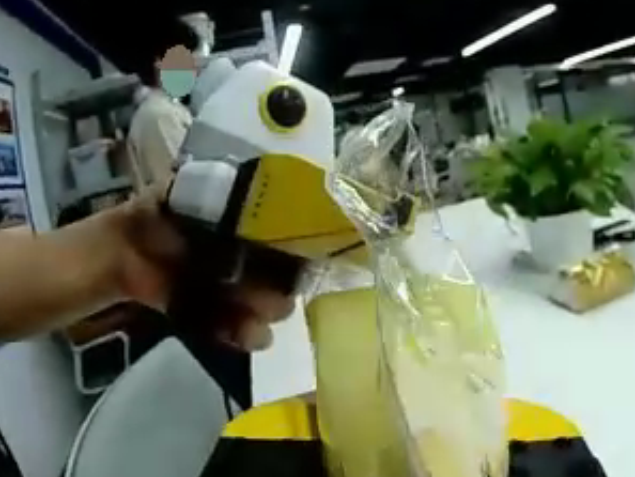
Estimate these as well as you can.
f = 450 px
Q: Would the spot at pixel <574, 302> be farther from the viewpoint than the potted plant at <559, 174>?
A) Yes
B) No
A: B) No
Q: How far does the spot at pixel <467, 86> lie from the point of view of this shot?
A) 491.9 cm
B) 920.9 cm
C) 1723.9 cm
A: A) 491.9 cm
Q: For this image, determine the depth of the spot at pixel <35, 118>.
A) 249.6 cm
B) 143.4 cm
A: A) 249.6 cm
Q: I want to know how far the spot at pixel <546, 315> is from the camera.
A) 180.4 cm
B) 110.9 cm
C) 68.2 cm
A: C) 68.2 cm
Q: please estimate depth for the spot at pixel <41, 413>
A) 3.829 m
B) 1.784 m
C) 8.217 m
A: B) 1.784 m
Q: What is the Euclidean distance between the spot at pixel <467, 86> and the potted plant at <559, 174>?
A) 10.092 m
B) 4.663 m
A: B) 4.663 m
